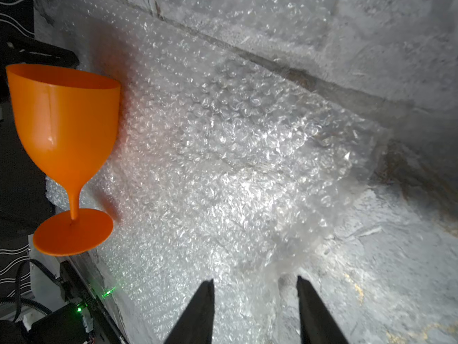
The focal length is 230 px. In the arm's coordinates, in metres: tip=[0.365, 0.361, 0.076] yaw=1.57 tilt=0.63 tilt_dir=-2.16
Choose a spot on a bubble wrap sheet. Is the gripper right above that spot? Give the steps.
Bubble wrap sheet: pixel (238, 161)
Where the gripper would land: (311, 237)
Offset right in the image: about -0.056 m
Offset up in the image: about 0.042 m
Image right, in the arm's axes = (cos(yaw), sin(yaw)) = (cos(1.57), sin(1.57)) = (0.001, 1.000)
Image up, in the arm's axes = (-sin(yaw), cos(yaw)) = (-1.000, 0.001)
Move = offset right * image right + offset up * image up = -0.056 * (0.001, 1.000) + 0.042 * (-1.000, 0.001) = (-0.042, -0.056) m
Target = tip + move = (0.365, 0.361) + (-0.042, -0.056) = (0.323, 0.305) m
Length of the move = sqrt((-0.042)^2 + (-0.056)^2) = 0.070 m
Lined up (within 0.02 m)? 0.070 >= 0.02, so no
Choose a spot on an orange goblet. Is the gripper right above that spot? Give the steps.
Orange goblet: pixel (65, 103)
Where the gripper would land: (311, 237)
Offset right in the image: about -0.198 m
Offset up in the image: about 0.084 m
Image right, in the arm's axes = (cos(yaw), sin(yaw)) = (cos(1.57), sin(1.57)) = (0.001, 1.000)
Image up, in the arm's axes = (-sin(yaw), cos(yaw)) = (-1.000, 0.001)
Move = offset right * image right + offset up * image up = -0.198 * (0.001, 1.000) + 0.084 * (-1.000, 0.001) = (-0.084, -0.198) m
Target = tip + move = (0.365, 0.361) + (-0.084, -0.198) = (0.281, 0.163) m
Length of the move = sqrt((-0.084)^2 + (-0.198)^2) = 0.215 m
Lined up (within 0.02 m)? 0.215 >= 0.02, so no
